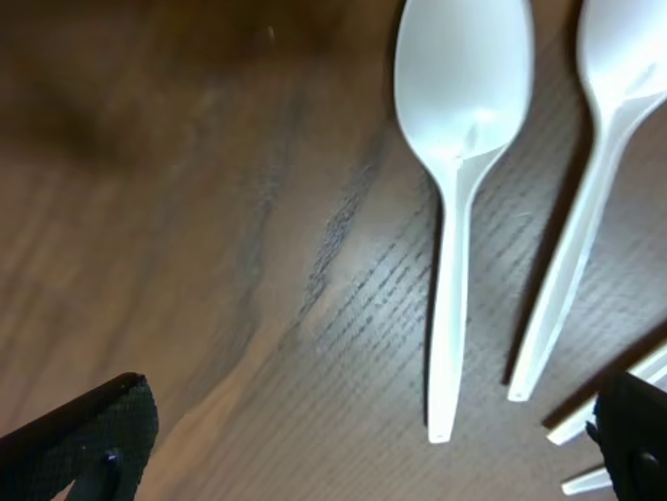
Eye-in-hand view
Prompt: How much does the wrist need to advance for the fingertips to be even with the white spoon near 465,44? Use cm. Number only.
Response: 5.9

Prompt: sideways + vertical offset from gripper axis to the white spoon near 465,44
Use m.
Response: right by 0.025, then up by 0.067

